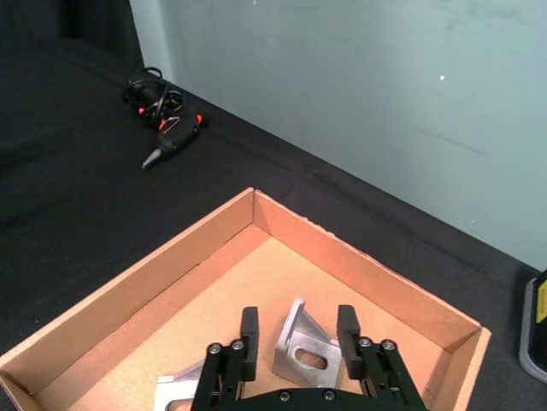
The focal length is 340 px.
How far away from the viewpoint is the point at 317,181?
36.6 cm

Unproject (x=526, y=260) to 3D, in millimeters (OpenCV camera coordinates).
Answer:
(436, 94, 574)

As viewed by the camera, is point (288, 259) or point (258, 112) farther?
point (258, 112)

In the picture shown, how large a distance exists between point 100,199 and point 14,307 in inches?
4.62

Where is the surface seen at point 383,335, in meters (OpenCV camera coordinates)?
(0.080, 0.093, 0.241)

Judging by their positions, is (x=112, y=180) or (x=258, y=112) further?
(x=258, y=112)

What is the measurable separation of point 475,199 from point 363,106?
0.255 m

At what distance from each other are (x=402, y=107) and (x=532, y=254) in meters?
0.331

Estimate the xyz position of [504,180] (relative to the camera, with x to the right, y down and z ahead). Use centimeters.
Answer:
(36.8, -4.1, 53.0)

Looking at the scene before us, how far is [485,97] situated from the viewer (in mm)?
490

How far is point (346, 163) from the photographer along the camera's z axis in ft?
2.371

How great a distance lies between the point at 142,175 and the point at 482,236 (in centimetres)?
58.0

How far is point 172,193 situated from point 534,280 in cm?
33.1

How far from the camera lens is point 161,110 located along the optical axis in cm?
38.7

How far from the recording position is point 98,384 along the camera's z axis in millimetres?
202

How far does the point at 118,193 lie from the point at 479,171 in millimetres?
540

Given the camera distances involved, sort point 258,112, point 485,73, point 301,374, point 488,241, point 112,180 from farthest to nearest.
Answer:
1. point 258,112
2. point 488,241
3. point 485,73
4. point 112,180
5. point 301,374

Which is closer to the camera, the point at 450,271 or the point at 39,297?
the point at 39,297

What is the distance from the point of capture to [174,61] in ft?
3.132

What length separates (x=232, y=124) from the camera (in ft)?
1.447

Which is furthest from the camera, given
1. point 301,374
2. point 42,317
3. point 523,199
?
point 523,199

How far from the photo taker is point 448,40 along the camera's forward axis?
487mm

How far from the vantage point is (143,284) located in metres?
0.230
